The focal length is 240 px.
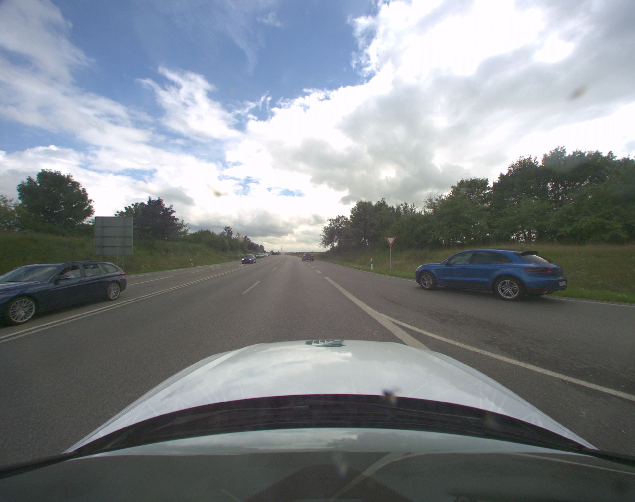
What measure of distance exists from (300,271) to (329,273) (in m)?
3.39

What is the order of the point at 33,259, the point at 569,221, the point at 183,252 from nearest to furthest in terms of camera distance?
1. the point at 33,259
2. the point at 569,221
3. the point at 183,252

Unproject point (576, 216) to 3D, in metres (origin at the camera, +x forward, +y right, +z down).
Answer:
(19.94, 21.33, -2.76)

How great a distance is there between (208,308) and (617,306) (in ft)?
36.1

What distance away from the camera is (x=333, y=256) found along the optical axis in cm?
5277

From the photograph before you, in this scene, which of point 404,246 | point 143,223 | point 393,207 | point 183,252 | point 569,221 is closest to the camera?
point 569,221

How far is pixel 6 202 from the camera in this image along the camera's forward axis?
24.0 m

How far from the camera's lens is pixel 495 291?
7502 mm

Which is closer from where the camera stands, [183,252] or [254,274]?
[254,274]

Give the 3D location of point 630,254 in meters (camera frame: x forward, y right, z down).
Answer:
(12.11, 15.73, 0.25)

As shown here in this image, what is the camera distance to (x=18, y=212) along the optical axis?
24716mm

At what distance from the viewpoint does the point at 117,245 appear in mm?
23523

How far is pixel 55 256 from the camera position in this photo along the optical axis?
21066 millimetres

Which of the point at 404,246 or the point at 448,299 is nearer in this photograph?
the point at 448,299

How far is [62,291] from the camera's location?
6624mm

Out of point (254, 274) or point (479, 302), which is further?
point (254, 274)

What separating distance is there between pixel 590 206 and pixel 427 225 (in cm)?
1158

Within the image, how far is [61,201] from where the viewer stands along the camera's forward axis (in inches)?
1126

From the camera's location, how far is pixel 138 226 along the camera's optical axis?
1607 inches

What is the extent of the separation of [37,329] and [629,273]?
20.3 meters

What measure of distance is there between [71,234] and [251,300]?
1405 inches

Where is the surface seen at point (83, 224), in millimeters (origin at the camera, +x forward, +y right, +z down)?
(31323, -31414, -3204)

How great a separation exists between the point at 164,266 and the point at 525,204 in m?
42.9
